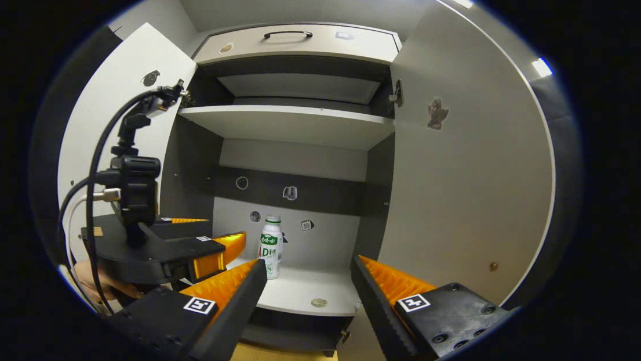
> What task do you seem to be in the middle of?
Reaching into a cabinet, perhaps for a bottle
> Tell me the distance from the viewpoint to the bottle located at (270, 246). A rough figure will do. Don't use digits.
seventeen inches
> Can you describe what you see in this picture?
A wide-angle view shows an open cabinet with white doors and shelves, a white and green bottle standing inside, and black and orange grippers in the foreground.
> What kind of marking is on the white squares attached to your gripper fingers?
Black-and-white square fiducial markers
